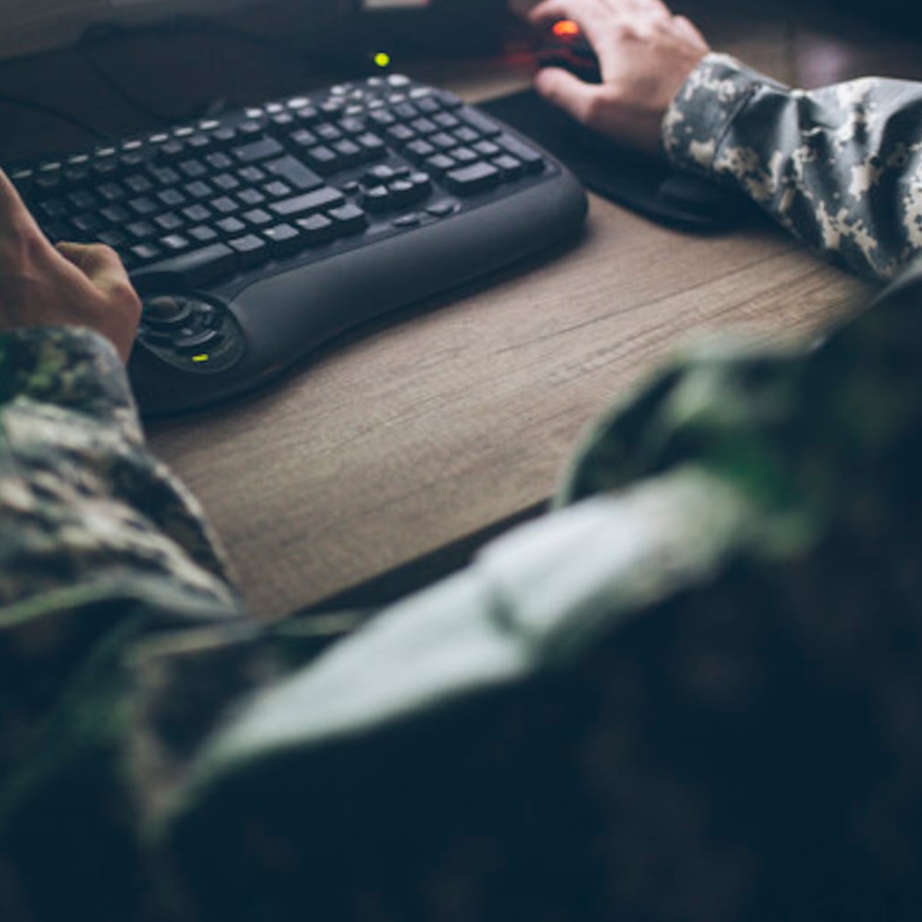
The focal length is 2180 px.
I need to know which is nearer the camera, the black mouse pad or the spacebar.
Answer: the spacebar
